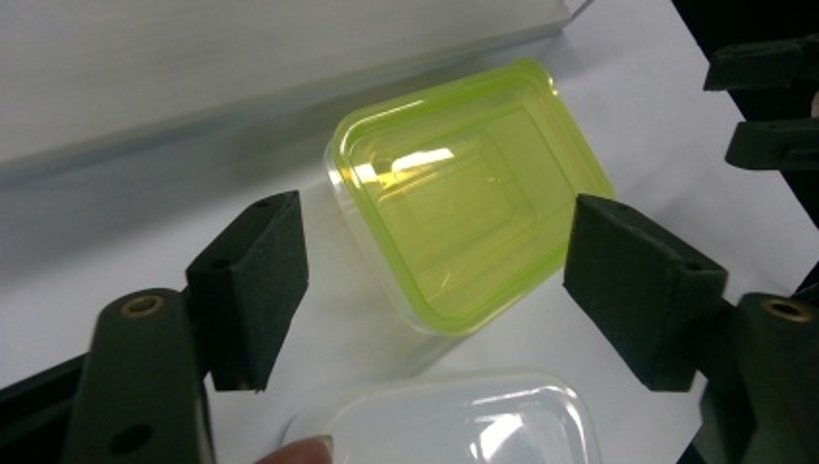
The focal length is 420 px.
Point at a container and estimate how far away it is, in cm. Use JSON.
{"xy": [462, 163], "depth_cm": 26.8}
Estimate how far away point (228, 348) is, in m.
0.076
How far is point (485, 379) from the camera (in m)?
0.160
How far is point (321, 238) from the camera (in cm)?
21.6
